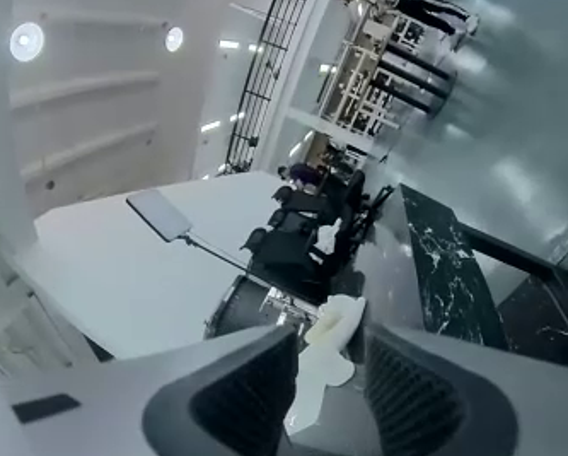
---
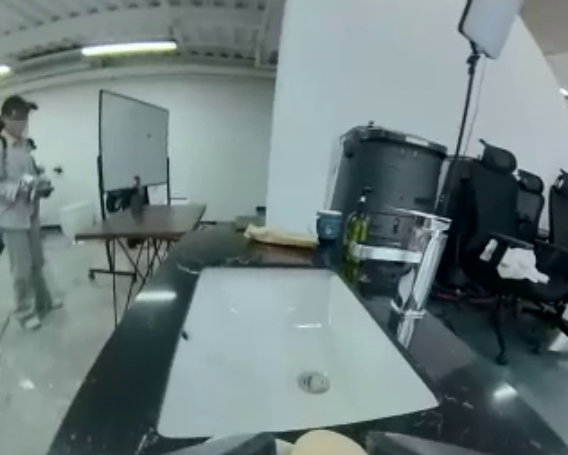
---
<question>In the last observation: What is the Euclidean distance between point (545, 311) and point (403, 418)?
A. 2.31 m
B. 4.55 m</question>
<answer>A. 2.31 m</answer>
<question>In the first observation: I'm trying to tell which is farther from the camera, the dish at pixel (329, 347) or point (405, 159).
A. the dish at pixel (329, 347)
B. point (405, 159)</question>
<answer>B. point (405, 159)</answer>
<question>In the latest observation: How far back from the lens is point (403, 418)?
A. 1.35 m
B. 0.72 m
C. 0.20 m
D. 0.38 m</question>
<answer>C. 0.20 m</answer>
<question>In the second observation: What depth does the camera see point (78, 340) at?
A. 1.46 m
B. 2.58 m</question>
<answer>A. 1.46 m</answer>
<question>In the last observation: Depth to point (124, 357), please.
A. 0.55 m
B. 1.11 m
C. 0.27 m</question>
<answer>C. 0.27 m</answer>
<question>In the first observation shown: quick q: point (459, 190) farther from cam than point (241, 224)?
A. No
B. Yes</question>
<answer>A. No</answer>
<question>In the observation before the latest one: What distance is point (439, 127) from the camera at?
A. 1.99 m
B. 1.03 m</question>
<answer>A. 1.99 m</answer>
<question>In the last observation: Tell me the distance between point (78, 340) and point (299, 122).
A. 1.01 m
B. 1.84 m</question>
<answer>B. 1.84 m</answer>
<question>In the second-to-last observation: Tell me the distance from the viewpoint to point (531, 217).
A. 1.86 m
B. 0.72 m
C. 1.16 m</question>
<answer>B. 0.72 m</answer>
